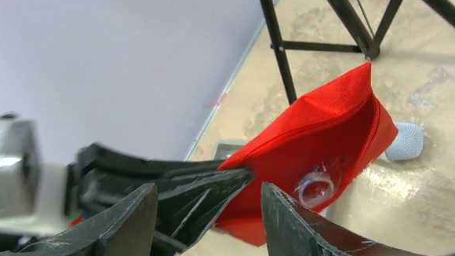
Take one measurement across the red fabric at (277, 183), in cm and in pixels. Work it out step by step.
Physical size: about 15.1 cm
Endpoints: (223, 229), (376, 99)
Apparent size = sqrt((376 - 223)^2 + (229 - 99)^2) = 201 px
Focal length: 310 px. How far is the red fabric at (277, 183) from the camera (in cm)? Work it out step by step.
Depth = focal length * physical size / apparent size = 310 * 15.1 / 201 = 23.3 cm
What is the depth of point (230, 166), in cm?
22.9
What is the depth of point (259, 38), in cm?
63.0
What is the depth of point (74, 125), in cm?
56.8
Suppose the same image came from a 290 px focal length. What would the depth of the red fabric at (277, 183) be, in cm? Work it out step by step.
Depth = focal length * physical size / apparent size = 290 * 15.1 / 201 = 21.8 cm
